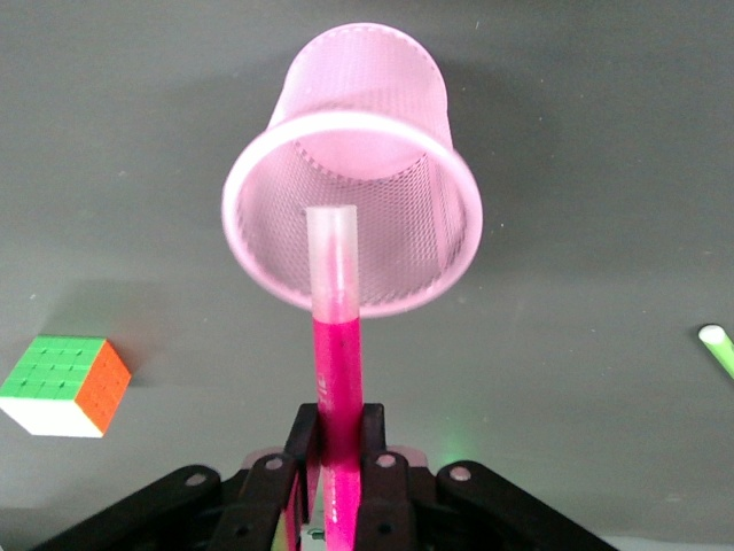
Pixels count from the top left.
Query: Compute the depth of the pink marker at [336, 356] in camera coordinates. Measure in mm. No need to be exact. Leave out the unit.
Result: 142
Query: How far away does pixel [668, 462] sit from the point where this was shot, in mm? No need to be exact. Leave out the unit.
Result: 504
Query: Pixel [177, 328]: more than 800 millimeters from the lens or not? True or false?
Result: false
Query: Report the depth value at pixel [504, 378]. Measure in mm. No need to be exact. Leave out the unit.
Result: 393
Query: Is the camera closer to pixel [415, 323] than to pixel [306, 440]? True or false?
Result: false
